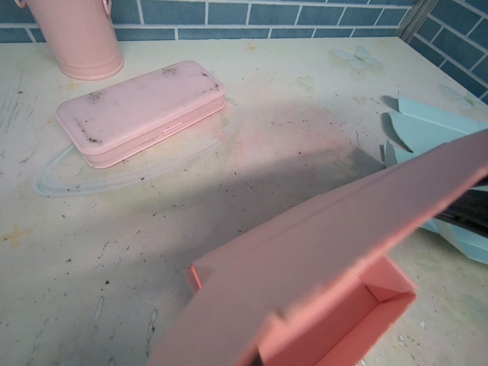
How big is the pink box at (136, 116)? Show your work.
True span: about 19.9 cm
Edge pixels: (71, 139), (223, 86)
Span in pixels = sqrt((223 - 71)^2 + (139 - 86)^2) = 161 px
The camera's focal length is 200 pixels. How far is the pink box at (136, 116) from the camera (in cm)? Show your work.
Distance = focal length * true span / span in pixels = 200 * 19.9 / 161 = 24.7 cm
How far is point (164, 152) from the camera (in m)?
0.263
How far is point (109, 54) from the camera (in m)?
0.305
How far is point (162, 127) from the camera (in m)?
0.256
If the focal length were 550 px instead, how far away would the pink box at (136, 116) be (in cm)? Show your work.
Distance = focal length * true span / span in pixels = 550 * 19.9 / 161 = 68.0 cm
